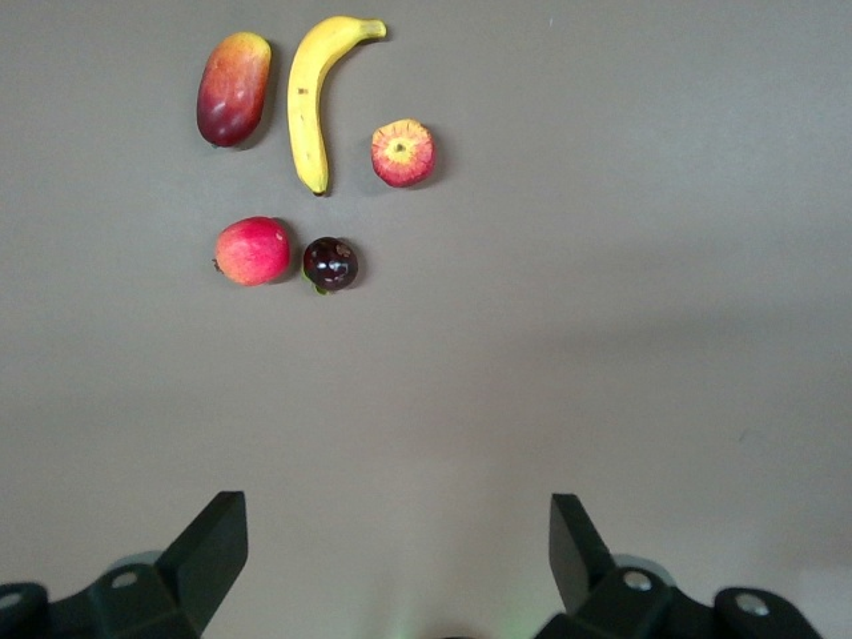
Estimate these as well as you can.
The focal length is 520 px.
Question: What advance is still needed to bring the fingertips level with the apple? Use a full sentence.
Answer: Moving straight along its axis, the tool tip reaches the level of the apple after 37.8 cm.

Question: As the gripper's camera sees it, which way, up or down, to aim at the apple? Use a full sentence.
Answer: Pointing the TCP at the apple means moving it in the image up.

